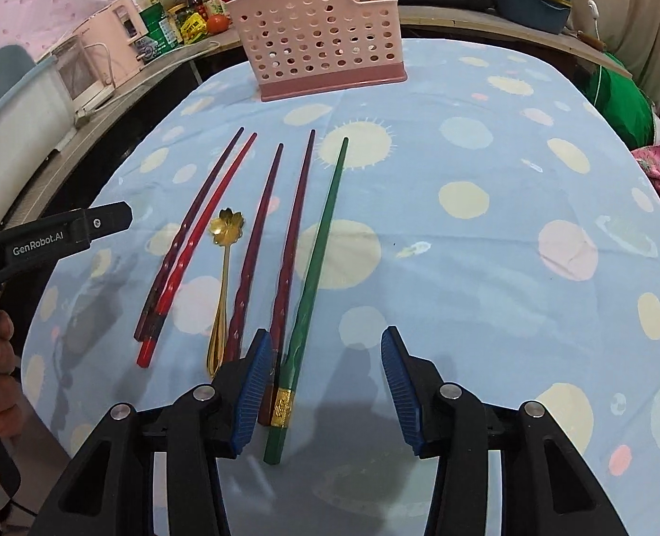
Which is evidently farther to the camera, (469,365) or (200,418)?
(469,365)

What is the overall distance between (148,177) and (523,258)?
0.369m

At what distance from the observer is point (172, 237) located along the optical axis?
217 mm

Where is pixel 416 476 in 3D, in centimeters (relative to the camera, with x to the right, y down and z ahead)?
(3.9, 9.4, 10.3)

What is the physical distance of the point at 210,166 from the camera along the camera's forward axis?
0.858 feet

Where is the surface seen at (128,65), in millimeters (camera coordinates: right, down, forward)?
(-519, -522, 483)

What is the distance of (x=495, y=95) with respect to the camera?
0.246 m

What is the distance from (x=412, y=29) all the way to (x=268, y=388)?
665mm

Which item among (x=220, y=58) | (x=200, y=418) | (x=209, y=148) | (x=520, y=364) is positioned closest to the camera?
(x=200, y=418)

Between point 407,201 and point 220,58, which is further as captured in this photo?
point 220,58

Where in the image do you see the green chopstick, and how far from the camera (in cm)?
(320, 249), 17.9 cm

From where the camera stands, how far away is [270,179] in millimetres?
225

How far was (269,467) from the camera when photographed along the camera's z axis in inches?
4.61

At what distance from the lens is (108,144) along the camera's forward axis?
46.2cm

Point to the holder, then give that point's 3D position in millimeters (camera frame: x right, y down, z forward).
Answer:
(320, 36), at (-10, -251, 246)

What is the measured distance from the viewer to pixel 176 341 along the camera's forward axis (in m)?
0.165

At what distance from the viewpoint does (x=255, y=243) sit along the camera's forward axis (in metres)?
0.193

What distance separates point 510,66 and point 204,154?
17.42 inches

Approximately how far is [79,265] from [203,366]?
0.224 metres
